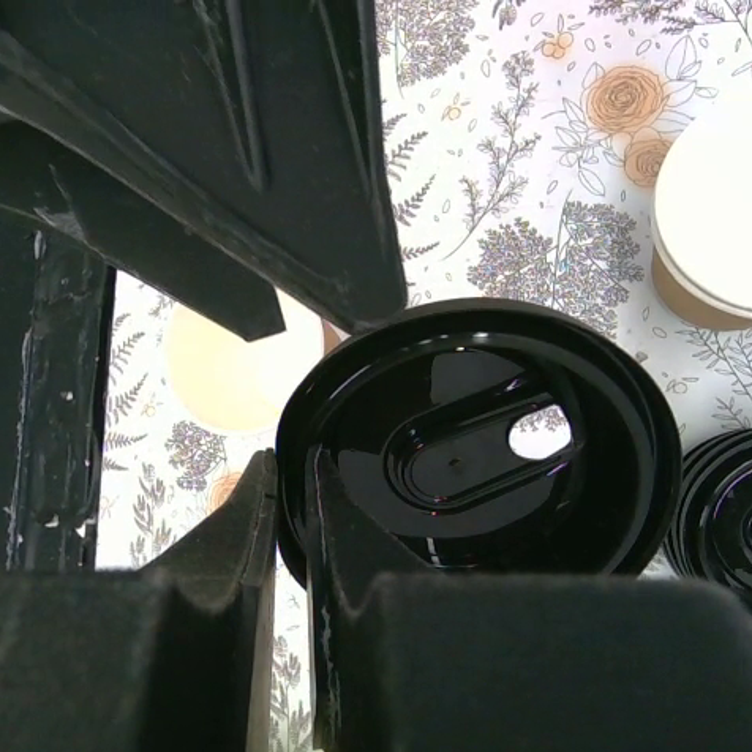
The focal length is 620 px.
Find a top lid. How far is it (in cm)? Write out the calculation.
Location: (730, 209)
Edges: (729, 98), (729, 310)
Apparent span = 310 - 98 = 212 px
Real span ≈ 8.1 cm
Depth = focal length · real span / apparent span = 620 · 8.1 / 212 = 23.7 cm
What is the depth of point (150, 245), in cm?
17.0
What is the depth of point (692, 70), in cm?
33.1
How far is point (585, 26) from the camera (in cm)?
35.4
